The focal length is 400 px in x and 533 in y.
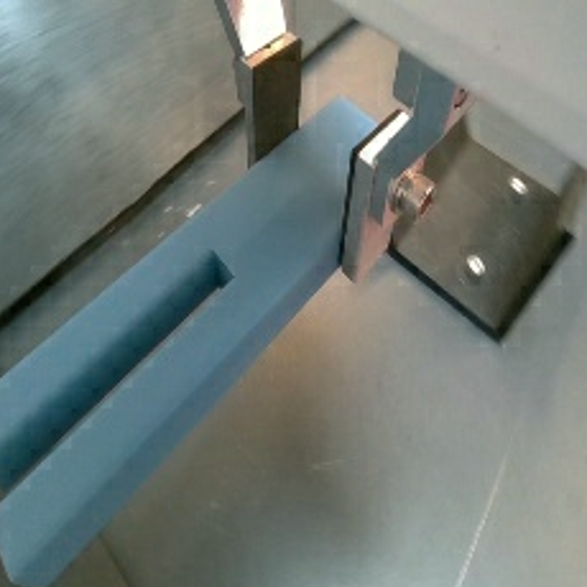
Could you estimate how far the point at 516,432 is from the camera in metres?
0.22

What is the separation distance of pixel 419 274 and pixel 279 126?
150mm

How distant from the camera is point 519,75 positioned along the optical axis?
56mm

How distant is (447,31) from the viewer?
61 millimetres

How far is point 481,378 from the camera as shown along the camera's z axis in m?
0.23

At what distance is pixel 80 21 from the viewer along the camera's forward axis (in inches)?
9.68

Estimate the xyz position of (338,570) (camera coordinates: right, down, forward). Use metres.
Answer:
(0.021, 0.096, 0.185)

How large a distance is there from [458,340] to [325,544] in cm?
12.2

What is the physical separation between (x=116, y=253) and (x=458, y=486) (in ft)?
0.74

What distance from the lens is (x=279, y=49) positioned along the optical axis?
5.06 inches

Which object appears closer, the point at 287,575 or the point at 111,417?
the point at 111,417

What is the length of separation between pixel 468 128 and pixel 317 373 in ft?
0.67

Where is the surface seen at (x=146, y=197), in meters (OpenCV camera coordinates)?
(-0.102, -0.050, 0.276)

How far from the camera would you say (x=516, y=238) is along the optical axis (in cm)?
27.6

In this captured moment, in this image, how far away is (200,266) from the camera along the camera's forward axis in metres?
0.12

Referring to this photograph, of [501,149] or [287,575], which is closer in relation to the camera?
[287,575]

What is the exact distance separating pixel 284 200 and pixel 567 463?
0.638ft

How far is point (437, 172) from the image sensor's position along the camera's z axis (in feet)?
0.97

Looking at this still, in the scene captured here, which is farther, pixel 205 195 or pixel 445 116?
pixel 205 195

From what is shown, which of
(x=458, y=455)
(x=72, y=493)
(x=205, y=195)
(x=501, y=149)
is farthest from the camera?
(x=501, y=149)

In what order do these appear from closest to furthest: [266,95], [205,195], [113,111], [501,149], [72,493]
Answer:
[72,493], [266,95], [113,111], [205,195], [501,149]

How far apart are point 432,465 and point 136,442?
16.3 centimetres

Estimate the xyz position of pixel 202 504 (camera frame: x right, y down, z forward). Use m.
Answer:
(-0.044, 0.077, 0.194)
